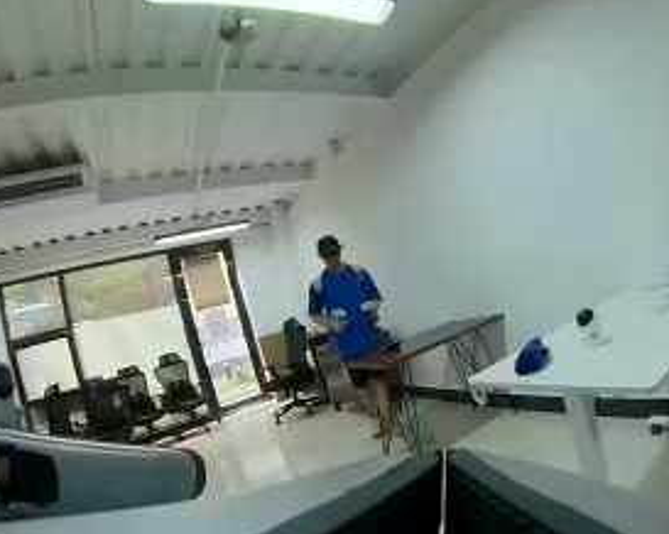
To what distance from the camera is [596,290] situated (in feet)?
5.097

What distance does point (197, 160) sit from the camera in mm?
3497

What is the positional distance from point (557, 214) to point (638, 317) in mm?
927

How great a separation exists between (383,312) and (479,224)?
1531mm

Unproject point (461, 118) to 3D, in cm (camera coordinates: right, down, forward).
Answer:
(77.4, -96.5, 216.7)

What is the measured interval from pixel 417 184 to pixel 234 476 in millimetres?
2741

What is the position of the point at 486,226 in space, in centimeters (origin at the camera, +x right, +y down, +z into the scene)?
(93.9, -26.2, 216.5)

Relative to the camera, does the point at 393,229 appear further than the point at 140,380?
No

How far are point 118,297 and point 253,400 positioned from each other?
7.386 ft

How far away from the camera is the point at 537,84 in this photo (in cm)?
162.6

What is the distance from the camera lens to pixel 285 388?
4342 mm

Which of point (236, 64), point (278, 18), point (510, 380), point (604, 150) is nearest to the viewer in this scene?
point (510, 380)

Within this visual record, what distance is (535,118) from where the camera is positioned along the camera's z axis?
5.543 ft

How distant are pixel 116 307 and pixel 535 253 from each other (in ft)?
16.731

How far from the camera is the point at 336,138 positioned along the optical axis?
3.719 meters

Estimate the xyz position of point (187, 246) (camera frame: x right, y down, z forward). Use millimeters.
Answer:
(-2033, -282, 5231)

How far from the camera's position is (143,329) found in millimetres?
4994

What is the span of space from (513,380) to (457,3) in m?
2.301

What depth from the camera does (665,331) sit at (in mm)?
689

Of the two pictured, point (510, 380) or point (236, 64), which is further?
point (236, 64)

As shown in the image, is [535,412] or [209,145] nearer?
[535,412]

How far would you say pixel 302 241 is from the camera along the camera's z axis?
497.0 centimetres

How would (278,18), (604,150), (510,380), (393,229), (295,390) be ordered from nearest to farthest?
(510,380) < (604,150) < (278,18) < (393,229) < (295,390)
